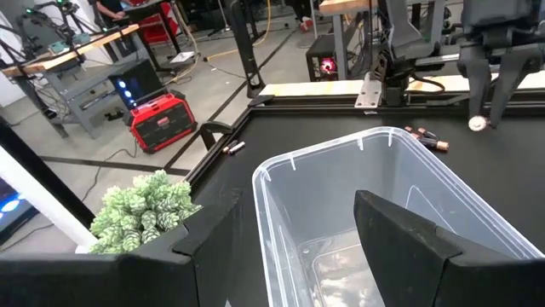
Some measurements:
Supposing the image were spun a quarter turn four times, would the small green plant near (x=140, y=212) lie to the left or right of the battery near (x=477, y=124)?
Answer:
Left.
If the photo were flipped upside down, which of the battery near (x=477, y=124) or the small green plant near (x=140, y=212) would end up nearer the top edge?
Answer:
The small green plant.
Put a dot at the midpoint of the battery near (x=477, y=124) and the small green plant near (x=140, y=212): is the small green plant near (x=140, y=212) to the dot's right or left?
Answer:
Left.
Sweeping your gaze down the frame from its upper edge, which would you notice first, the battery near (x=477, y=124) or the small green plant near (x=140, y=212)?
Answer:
The battery.
